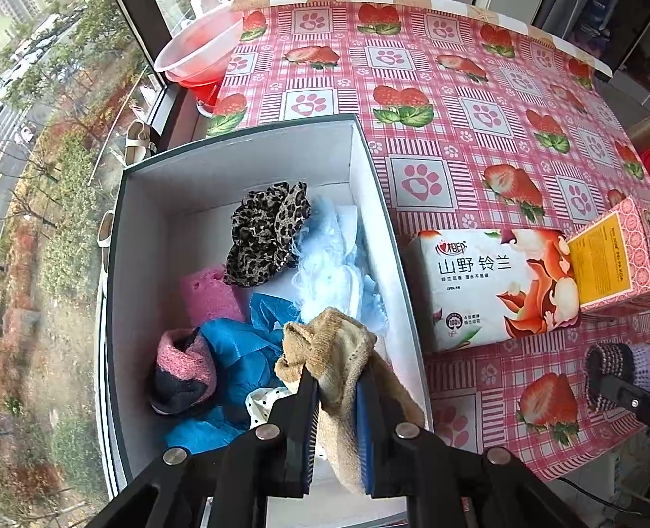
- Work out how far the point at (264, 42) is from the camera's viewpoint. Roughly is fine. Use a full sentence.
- The depth of the point at (264, 42) is 0.42 meters.
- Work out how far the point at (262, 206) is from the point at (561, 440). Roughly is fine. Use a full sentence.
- The distance separating the point at (262, 206) and the point at (561, 440) is roughly 0.37 meters.
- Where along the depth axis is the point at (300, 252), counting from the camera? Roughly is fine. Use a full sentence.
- The distance between the lens and the point at (300, 252) is 0.24 meters.
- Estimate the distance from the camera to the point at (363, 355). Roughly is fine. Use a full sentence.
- The estimated depth of the point at (363, 355) from the camera is 0.11 meters.
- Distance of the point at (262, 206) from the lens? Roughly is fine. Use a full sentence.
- The camera is separated from the point at (262, 206) by 0.25 meters.
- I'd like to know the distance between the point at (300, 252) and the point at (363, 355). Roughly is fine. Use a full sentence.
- From the point at (300, 252) to the point at (363, 355) it is 0.14 meters.
